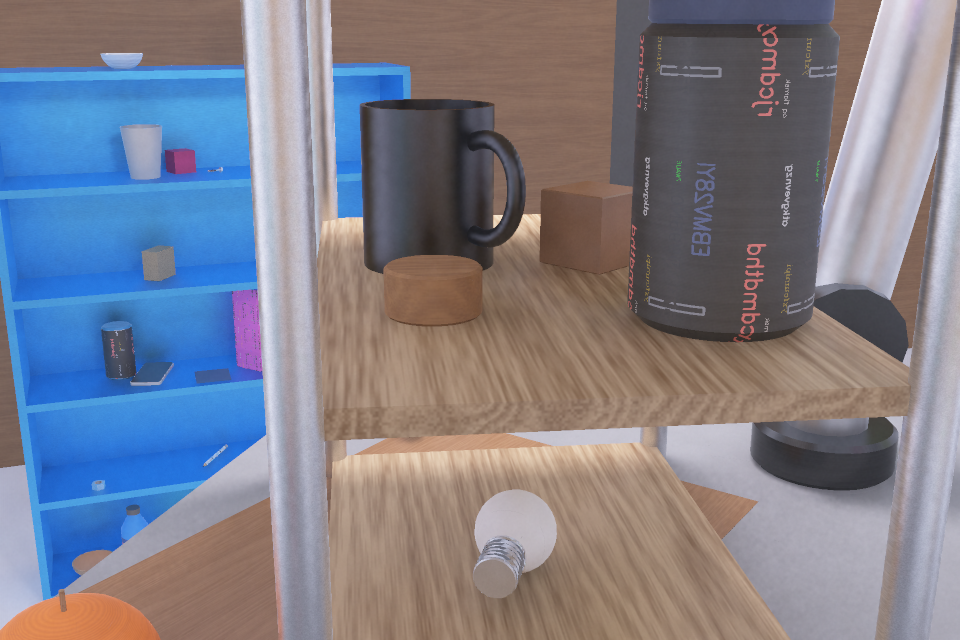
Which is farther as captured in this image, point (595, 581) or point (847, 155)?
point (847, 155)

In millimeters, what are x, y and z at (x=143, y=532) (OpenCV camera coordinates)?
(-226, 143, 693)

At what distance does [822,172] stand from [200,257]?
2128mm

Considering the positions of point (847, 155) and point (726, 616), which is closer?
point (726, 616)

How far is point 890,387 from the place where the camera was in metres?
0.403

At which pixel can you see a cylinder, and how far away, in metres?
(433, 290), 0.472 metres

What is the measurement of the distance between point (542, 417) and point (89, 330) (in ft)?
7.176

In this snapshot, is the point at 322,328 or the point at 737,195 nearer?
the point at 737,195

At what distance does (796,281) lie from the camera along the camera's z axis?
0.451 metres

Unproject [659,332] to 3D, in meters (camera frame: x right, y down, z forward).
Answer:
(0.082, 0.006, 0.471)

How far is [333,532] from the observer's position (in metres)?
0.667

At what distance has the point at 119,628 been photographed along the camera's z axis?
462mm

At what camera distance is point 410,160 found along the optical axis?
548 millimetres

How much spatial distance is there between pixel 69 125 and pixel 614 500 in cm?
190.0

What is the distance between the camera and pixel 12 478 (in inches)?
115.23

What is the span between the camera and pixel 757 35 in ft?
1.361

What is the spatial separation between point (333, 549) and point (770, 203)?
0.357 metres

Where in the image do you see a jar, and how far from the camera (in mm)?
(730,165), 430 mm

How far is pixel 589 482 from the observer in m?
0.739
